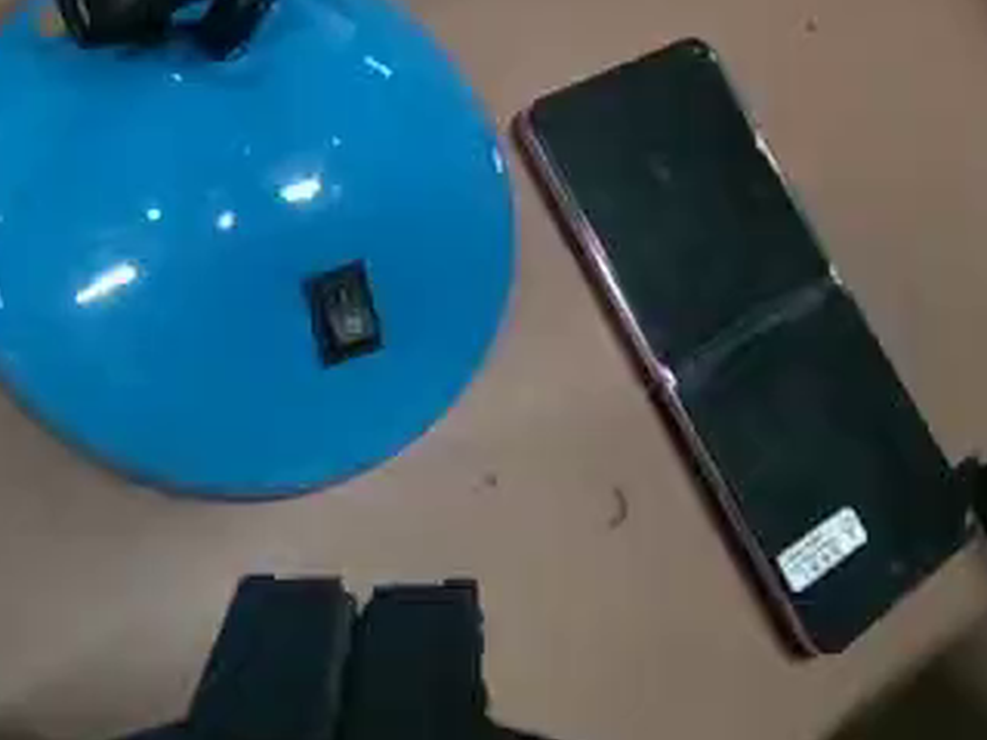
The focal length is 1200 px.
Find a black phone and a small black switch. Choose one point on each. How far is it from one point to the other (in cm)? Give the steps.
Black phone: pixel (732, 334), depth ≈ 33.3 cm
Small black switch: pixel (337, 316), depth ≈ 25.7 cm
Difference across the image ≈ 10.4 cm
Depth difference = 33.3 − 25.7 = 7.6 cm
Total distance = √(difference across the image² + depth difference²) = √(10.4² + 7.6²) = 12.9 cm
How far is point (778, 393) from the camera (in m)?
0.332
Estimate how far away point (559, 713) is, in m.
0.291
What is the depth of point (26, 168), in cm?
26.6
